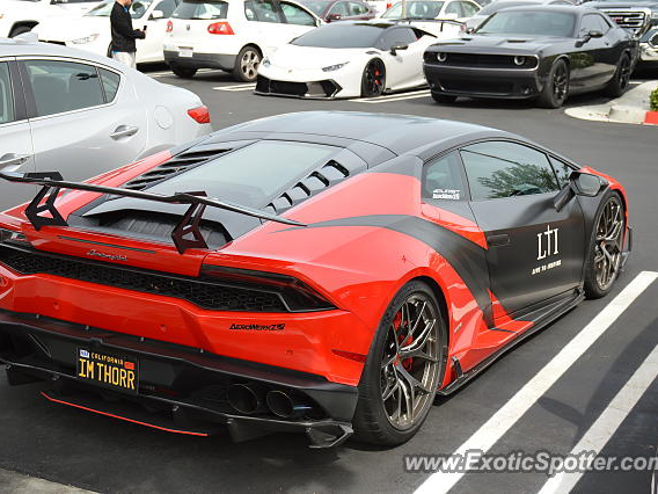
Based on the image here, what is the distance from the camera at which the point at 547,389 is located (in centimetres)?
556

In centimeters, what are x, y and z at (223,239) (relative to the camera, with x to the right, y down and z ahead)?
(-45, -3, 448)

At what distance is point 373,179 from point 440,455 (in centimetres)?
131

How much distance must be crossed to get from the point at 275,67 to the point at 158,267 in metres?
13.4

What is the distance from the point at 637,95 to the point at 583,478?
14247 mm

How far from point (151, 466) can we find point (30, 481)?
504 mm

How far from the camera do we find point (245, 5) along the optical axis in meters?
20.0

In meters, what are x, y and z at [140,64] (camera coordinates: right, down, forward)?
(-4.02, -3.89, 22.57)

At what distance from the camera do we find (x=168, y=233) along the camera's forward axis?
4.56m

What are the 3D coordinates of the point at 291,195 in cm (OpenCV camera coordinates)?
(-17, -24, 484)

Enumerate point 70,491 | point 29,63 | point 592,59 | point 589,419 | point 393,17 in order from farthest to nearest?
point 393,17, point 592,59, point 29,63, point 589,419, point 70,491

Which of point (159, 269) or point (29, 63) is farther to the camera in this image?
point (29, 63)

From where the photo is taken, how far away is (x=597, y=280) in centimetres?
708

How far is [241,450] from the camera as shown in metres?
4.76

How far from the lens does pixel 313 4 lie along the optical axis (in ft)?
84.6

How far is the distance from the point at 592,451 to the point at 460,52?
1208cm

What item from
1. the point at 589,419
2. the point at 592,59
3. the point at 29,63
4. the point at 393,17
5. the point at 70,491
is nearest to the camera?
the point at 70,491

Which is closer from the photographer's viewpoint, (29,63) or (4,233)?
(4,233)

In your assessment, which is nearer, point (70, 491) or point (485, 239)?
point (70, 491)

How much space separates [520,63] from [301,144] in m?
11.2

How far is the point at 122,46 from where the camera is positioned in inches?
615

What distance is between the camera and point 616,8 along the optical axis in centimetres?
2114

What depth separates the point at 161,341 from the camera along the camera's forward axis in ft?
14.3
